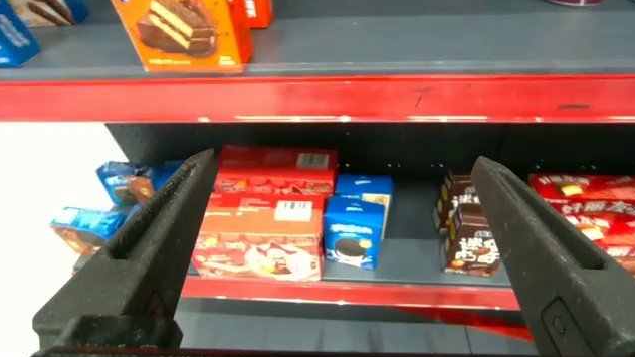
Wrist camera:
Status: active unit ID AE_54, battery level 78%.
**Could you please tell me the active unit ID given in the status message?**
AE_54

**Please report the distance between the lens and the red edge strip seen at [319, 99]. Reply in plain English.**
The distance from the camera to the red edge strip seen at [319, 99] is 30.8 centimetres.

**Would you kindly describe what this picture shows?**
A gripper is facing dark store shelves with red edges, which hold colorful boxes and packets of packaged snacks.

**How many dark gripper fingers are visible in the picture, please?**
Two gripper fingers.

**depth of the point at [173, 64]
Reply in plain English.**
Relative to the camera, the point at [173, 64] sits at a depth of 31.0 centimetres.

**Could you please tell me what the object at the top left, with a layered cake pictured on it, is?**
It is an orange snack box.

